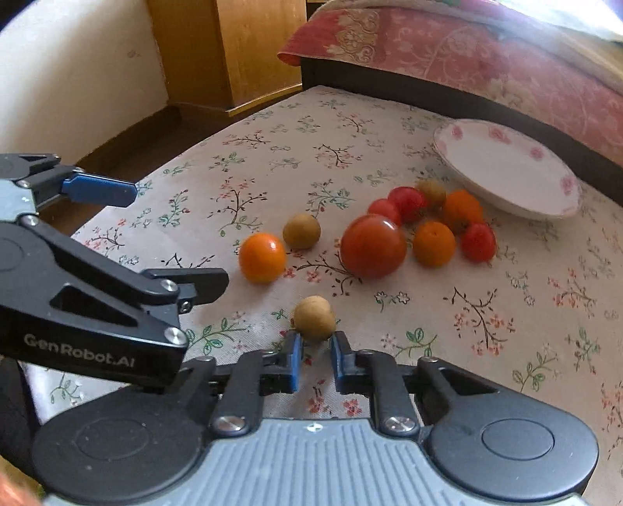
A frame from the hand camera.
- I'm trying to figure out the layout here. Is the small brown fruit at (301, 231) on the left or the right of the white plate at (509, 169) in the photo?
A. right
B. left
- B. left
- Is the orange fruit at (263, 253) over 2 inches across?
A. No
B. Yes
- A. No
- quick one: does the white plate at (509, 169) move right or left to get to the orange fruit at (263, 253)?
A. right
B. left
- B. left
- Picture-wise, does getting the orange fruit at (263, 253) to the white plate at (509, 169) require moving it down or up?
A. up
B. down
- A. up
